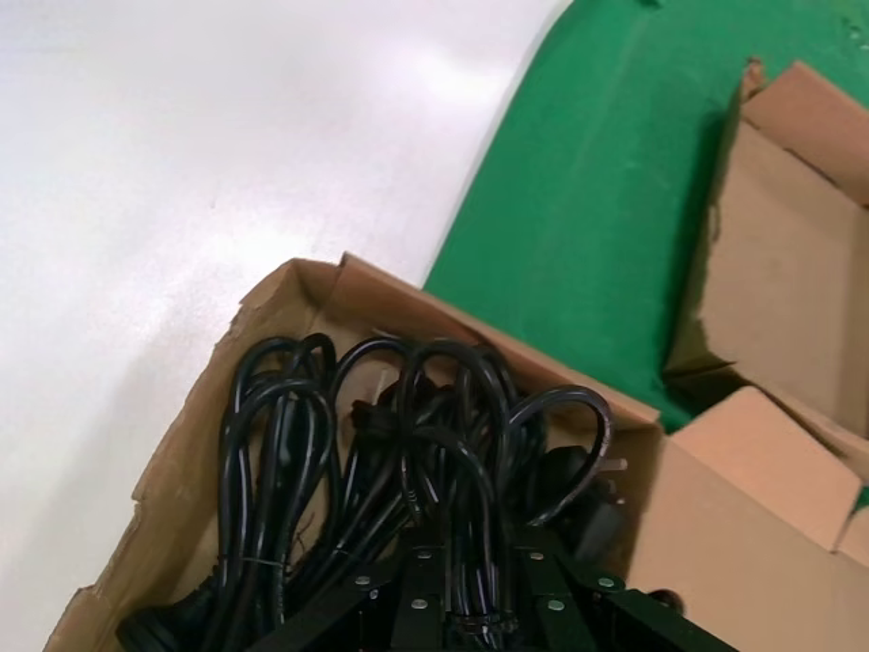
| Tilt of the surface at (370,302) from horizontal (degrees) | 82 |
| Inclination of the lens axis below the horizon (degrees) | 68 |
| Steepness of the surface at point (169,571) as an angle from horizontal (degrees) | 61 |
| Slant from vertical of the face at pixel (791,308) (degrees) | 88 |
